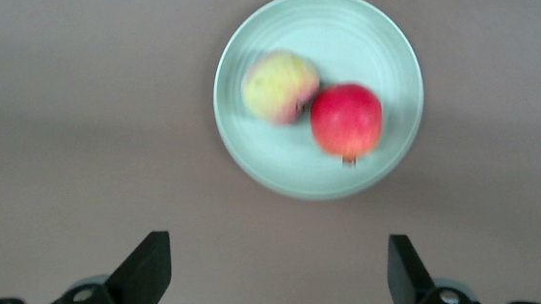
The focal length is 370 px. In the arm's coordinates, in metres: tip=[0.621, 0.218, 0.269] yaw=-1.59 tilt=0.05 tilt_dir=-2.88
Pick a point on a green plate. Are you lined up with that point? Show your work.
Green plate: at (353, 42)
Going straight down, the gripper lands at: (292, 121)
Gap right in the picture ~ 0.069 m
Gap up in the picture ~ 0.086 m
Picture right, in the arm's axes = (cos(yaw), sin(yaw)) = (cos(-1.59), sin(-1.59)) = (-0.019, -1.000)
Picture up, in the arm's axes = (-sin(yaw), cos(yaw)) = (1.000, -0.019)
Move = gap right * picture right + gap up * picture up = 0.069 * (-0.019, -1.000) + 0.086 * (1.000, -0.019) = (0.085, -0.071) m
Goal = tip + move = (0.621, 0.218) + (0.085, -0.071) = (0.706, 0.147) m
Distance to move = sqrt(0.085**2 + (-0.071)**2) = 0.111 m
Lined up (within 0.02 m)? 0.111 >= 0.02, so no
